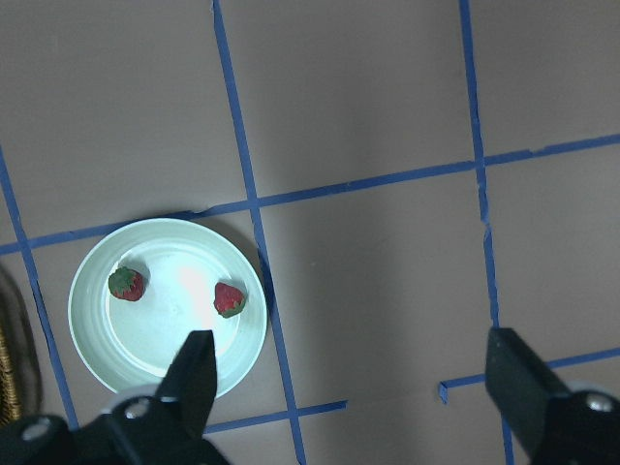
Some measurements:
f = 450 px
Work out how much the end effector should move sideways and vertically to point at the plate at column 128, row 343. Give it in cm. Left by 21.8 centimeters / down by 14.3 centimeters.
how far left-right is the red strawberry at column 126, row 283 relative to the hand
Give it in cm. Left by 20.6 centimeters.
Tell me the along-axis distance from the gripper's tips to the plate at column 128, row 343. Give it in cm. Approximately 29.0 centimeters.
